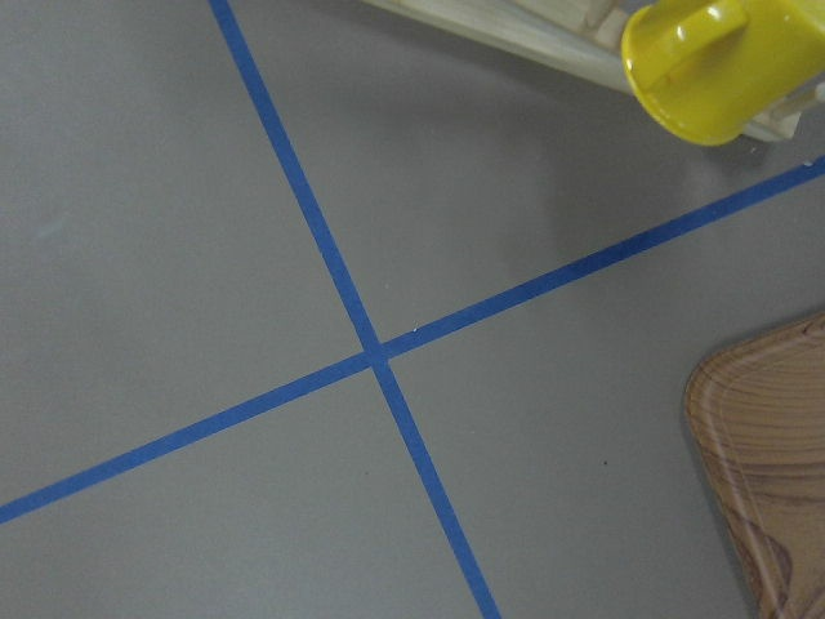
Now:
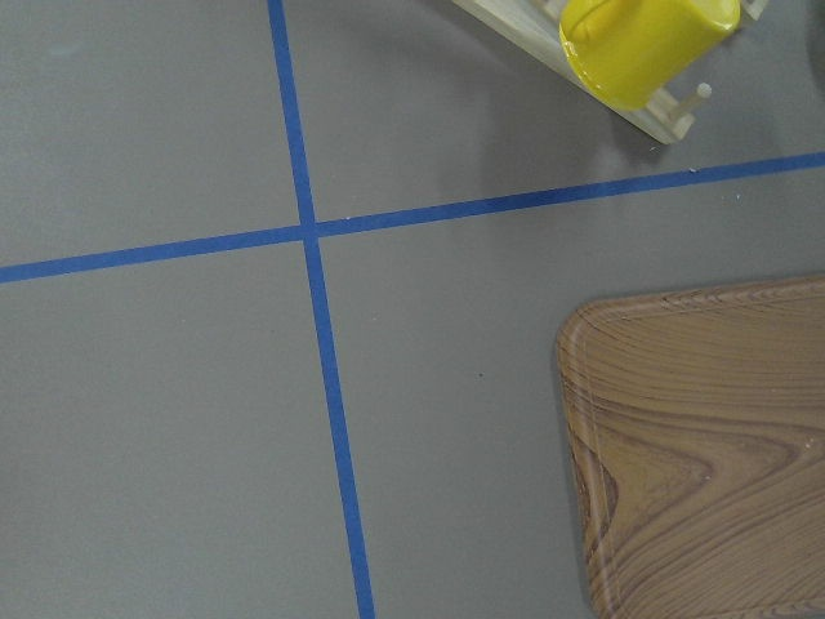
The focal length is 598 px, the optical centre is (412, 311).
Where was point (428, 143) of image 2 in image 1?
[483, 219]
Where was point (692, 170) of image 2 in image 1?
[806, 163]
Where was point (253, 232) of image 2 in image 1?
[316, 373]
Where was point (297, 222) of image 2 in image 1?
[359, 349]
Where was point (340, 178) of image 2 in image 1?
[395, 287]
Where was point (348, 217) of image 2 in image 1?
[415, 328]
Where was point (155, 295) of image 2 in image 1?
[234, 467]
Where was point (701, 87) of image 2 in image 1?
[819, 88]
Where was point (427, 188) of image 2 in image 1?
[495, 272]
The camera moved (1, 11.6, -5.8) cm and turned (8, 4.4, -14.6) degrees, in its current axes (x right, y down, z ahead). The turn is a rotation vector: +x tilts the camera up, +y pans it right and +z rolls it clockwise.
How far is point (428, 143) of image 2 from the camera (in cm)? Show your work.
Match in image 1: (483, 219)
Lens distortion: small
Without the rotation = (483, 219) rotated by (-8, -4.4, 14.6) degrees = (447, 317)
Disparity in y = 317 - 143 = 174 px
Pixels from centre = 317 - 311 = 6 px
Depth = (focal length × move down - pixels from centre × move ahead) / disparity = (598 × 11.6 - 6 × (-5.8)) / 174 = (6936.8 - (-34.8)) / 174 = 6971.6 / 174 = 40.1 cm
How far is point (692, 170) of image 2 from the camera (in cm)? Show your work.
Match in image 1: (806, 163)
Lens distortion: small
Without the rotation = (806, 163) rotated by (-8, -4.4, 14.6) degrees = (752, 345)
Disparity in y = 345 - 170 = 175 px
Pixels from centre = 345 - 311 = 34 px
Depth = (focal length × move down - pixels from centre × move ahead) / disparity = (598 × 11.6 - 34 × (-5.8)) / 175 = (6936.8 - (-197.2)) / 175 = 7134 / 175 = 40.8 cm
